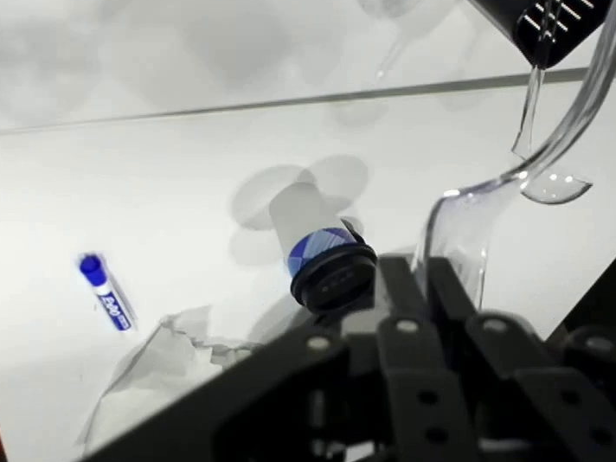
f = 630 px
Measured from the camera, is the spot at pixel x=10, y=267 farther than the spot at pixel x=172, y=276? Answer: no
From the camera, how far is the spot at pixel x=178, y=235? Answer: 58.1 centimetres
How far is the spot at pixel x=384, y=25 from me, looking through this camera? Answer: 49.1 centimetres
Can you tell how far the spot at pixel x=50, y=150 is from the camera? Answer: 45.4 centimetres
Find the depth of the spot at pixel x=40, y=129. Answer: 43.7 centimetres
The spot at pixel x=9, y=240 — depth? Answer: 50.1 centimetres
